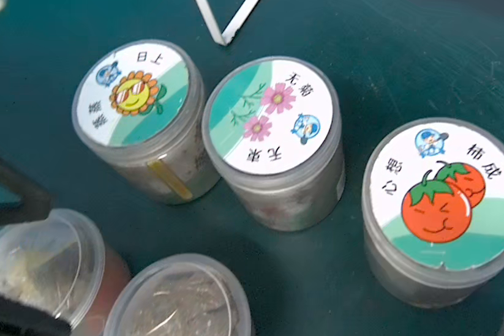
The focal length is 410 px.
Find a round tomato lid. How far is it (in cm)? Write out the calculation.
Pixel: (448, 202)
Edges: (447, 119), (447, 269)
Size in the image = 269 - 119 = 150 px
True size ~ 7.9 cm
Depth = focal length * true size / size in the image = 410 * 7.9 / 150 = 21.6 cm
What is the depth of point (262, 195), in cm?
25.1
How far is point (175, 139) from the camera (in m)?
0.270
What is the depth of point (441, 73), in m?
0.358
